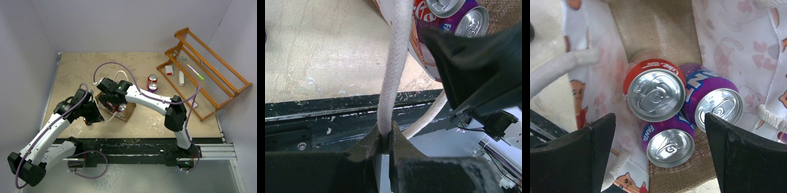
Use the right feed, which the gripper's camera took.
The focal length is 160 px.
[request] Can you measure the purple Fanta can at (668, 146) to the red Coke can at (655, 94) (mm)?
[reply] 63
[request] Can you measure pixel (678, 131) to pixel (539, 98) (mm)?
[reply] 229
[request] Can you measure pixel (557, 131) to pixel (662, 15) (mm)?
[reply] 263
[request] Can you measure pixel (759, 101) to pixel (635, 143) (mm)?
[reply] 145
